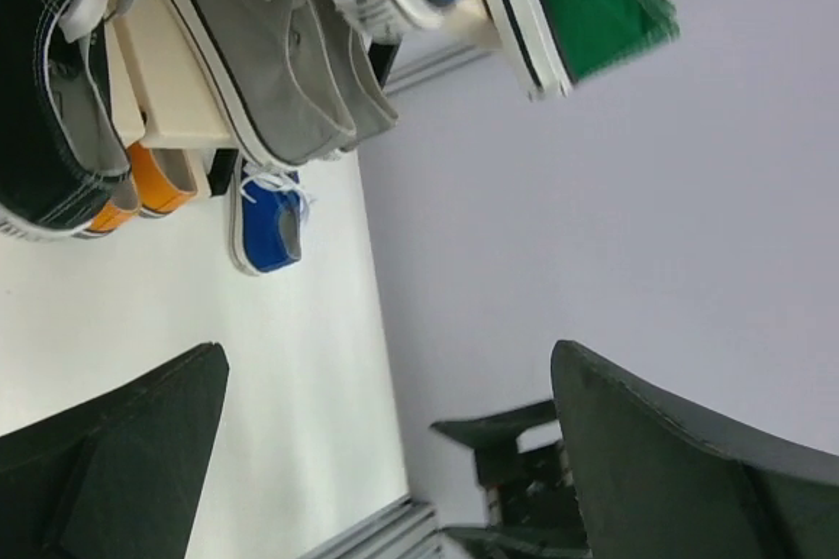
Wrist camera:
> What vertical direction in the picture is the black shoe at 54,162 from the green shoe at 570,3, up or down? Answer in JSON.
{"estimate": "down"}
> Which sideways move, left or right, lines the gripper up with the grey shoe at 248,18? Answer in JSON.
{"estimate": "left"}
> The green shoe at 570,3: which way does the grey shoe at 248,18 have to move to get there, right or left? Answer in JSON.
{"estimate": "right"}
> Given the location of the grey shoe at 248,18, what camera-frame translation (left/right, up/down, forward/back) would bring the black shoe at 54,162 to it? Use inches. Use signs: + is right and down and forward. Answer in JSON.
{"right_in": 1.9, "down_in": -4.8, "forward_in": 5.2}
